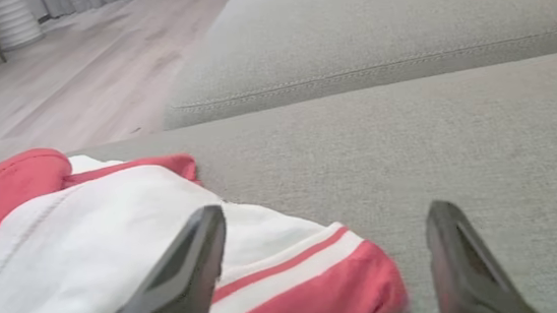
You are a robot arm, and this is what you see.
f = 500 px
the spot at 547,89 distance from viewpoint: 0.316 m
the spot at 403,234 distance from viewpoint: 0.224 m
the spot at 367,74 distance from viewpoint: 0.563 m
